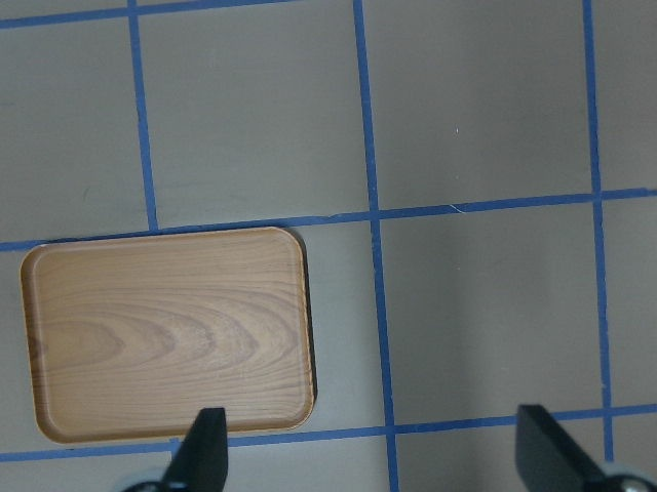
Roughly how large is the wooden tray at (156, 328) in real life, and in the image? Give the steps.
True size ≈ 31.4 cm
Edge pixels: (29, 346), (308, 326)
Size in the image = sqrt((308 - 29)^2 + (346 - 326)^2) = 280 px
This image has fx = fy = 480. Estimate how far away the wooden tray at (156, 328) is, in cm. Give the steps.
Depth = focal length * true size / size in the image = 480 * 31.4 / 280 = 53.8 cm
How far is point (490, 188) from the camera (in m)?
0.519
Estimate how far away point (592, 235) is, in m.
0.520
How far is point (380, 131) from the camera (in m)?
0.518
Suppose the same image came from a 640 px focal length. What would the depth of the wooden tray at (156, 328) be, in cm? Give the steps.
Depth = focal length * true size / size in the image = 640 * 31.4 / 280 = 71.8 cm
